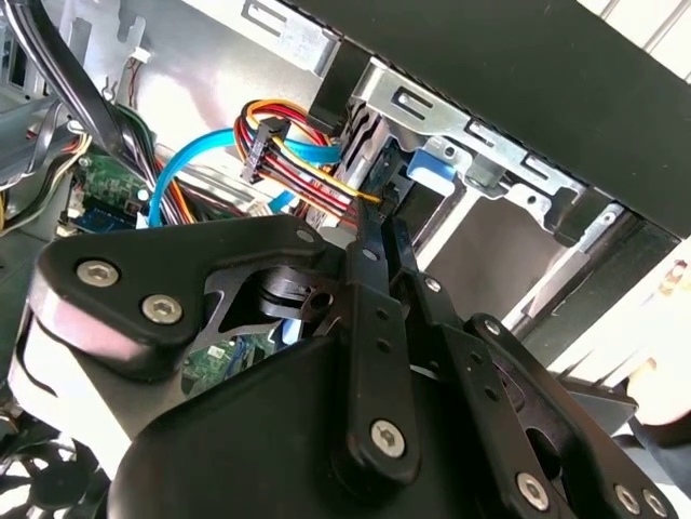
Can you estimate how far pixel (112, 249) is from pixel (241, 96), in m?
0.236 meters
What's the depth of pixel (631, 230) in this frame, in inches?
5.6 inches
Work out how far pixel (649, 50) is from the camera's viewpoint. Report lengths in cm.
27.6 centimeters
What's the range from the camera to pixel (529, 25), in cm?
11.1 centimeters
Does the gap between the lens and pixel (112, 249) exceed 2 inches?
Yes
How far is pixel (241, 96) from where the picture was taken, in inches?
11.3 inches
